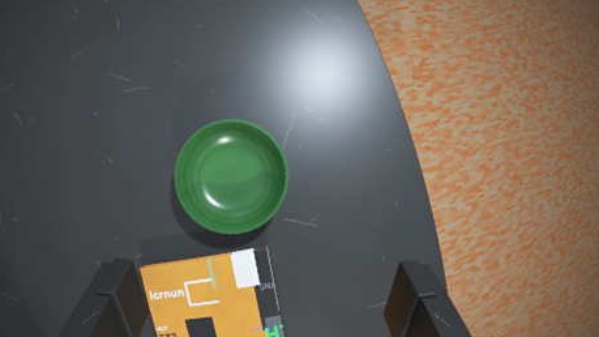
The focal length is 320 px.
1. At what distance from the camera does the bowl near x=231, y=176 appear?
A. 290 millimeters B. 413 millimeters
A
2. Give me the range from the camera to the book near x=222, y=335.
A. 265 millimeters B. 167 millimeters
A
3. The surface at x=462, y=169 vs the surface at x=248, y=252: is the first one farther from the camera?
A. No B. Yes
B
4. Depth comparison between the surface at x=398, y=255 and the surface at x=591, y=173: which is farther?
A. the surface at x=398, y=255 B. the surface at x=591, y=173
B
5. What's the depth of the surface at x=185, y=158 in this frame?
A. 60 millimeters B. 271 millimeters C. 128 millimeters D. 28 millimeters
B
6. So how far away from us is the surface at x=154, y=60 in this picture?
A. 294 millimeters B. 139 millimeters C. 1322 millimeters D. 624 millimeters
A
